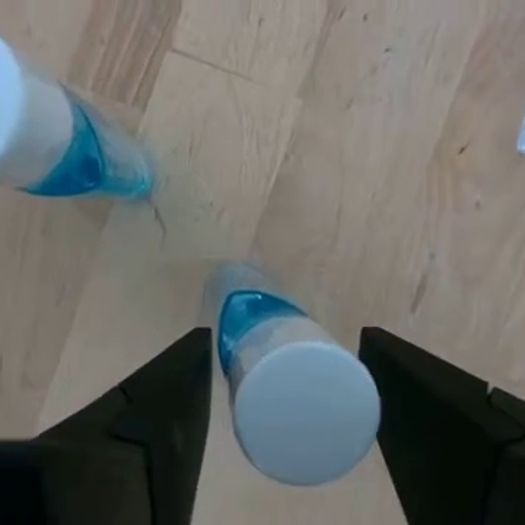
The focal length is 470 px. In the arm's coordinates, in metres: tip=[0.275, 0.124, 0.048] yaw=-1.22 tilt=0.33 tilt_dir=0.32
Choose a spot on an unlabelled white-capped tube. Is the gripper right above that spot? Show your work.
Unlabelled white-capped tube: at (299, 401)
Going straight down, the gripper lands at: (285, 343)
Gap right in the picture ≈ -0.003 m
Gap up in the picture ≈ 0.001 m
Picture right, in the arm's axes = (cos(yaw), sin(yaw)) = (cos(-1.22), sin(-1.22)) = (0.344, -0.939)
Picture up, in the arm's axes = (-sin(yaw), cos(yaw)) = (0.939, 0.344)
Move = gap right × picture right + gap up × picture up = -0.003 × (0.344, -0.939) + 0.001 × (0.939, 0.344) = (0.000, 0.003) m
Goal = tip + move = (0.275, 0.124) + (0.000, 0.003) = (0.275, 0.127) m
Distance to move = √(0.000² + 0.003²) = 0.003 m
Lined up (within 0.02 m)? 0.003 < 0.02, so yes
